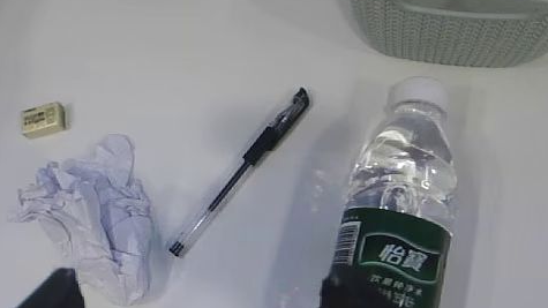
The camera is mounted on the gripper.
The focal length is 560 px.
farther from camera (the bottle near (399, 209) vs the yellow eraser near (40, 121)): yellow eraser
